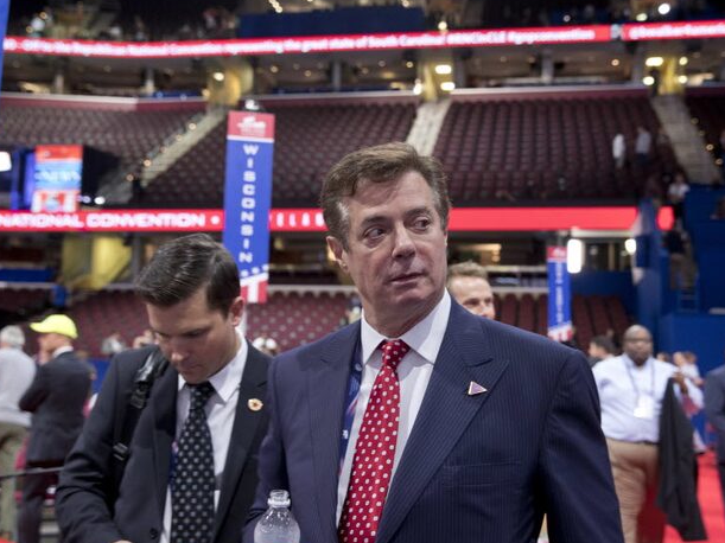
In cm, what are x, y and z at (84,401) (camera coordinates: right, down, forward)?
(-219, 103, 585)

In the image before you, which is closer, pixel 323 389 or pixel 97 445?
pixel 323 389

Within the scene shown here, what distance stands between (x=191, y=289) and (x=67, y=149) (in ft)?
61.0

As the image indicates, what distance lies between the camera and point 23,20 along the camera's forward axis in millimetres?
25356

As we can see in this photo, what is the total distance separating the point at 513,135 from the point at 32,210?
1315cm

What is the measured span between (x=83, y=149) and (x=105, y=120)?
5.60 meters

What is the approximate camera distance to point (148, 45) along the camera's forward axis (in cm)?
2290

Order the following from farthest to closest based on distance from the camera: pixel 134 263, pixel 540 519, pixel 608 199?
pixel 134 263
pixel 608 199
pixel 540 519

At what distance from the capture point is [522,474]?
4.77 feet

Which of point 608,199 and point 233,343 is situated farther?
point 608,199

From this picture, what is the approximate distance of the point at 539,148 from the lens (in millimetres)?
19864

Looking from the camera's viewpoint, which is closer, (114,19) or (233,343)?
(233,343)

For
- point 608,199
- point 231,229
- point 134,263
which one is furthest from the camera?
point 134,263

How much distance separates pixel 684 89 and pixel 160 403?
78.5 feet

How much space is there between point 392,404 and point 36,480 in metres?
4.71

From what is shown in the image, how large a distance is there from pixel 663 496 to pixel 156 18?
1037 inches

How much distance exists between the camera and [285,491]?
1.58 meters

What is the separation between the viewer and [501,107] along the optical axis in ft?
76.3

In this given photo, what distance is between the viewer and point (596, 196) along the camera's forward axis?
16.5 m

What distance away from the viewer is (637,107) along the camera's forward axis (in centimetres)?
2218

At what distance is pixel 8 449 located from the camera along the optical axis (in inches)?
257

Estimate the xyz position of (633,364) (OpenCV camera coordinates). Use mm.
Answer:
(2062, 709, 5606)

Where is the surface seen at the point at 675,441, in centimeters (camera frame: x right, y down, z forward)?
(228, 124, 536)
